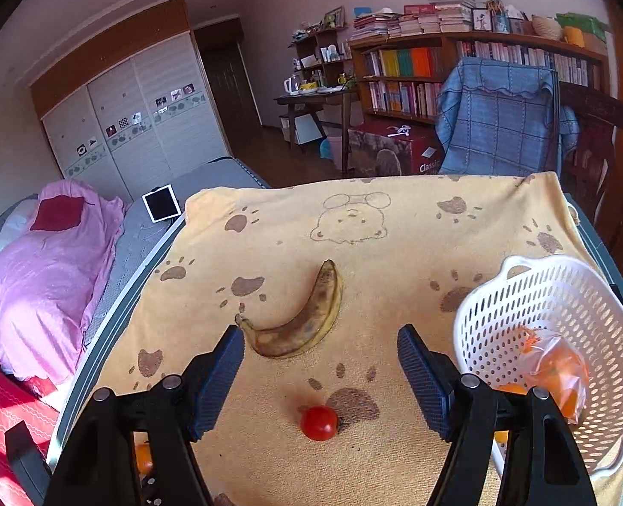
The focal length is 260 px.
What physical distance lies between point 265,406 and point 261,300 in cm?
11.8

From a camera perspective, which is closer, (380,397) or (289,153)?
(380,397)

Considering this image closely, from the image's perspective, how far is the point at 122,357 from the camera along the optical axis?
25.9 centimetres

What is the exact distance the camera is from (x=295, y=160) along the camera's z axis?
2789 mm

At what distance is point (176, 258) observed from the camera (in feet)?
1.30

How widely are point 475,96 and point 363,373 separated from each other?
1.14 m

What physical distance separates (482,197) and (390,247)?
17.8 cm

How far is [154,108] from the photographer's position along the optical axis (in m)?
2.59

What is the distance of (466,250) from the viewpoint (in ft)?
0.87

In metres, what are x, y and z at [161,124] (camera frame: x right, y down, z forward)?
(-1.967, -1.689, 2.749)

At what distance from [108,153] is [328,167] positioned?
292.3 cm

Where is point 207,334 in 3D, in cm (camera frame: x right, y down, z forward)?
(-11.6, 9.0, 26.6)

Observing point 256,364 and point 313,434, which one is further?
point 256,364

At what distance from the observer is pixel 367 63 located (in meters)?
1.51

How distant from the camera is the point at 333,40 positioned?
5.885 ft

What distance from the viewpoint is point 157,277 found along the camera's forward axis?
0.35m

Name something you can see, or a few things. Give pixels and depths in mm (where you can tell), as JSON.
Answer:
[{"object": "banana", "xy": [298, 319], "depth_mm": 230}, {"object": "tomato", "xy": [319, 423], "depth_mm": 161}, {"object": "towel", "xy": [364, 247], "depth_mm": 312}, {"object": "pink cover", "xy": [43, 281]}, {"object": "basket", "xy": [549, 290]}, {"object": "bagged orange fruit", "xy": [557, 369]}]

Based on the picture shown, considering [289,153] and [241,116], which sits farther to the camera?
[241,116]
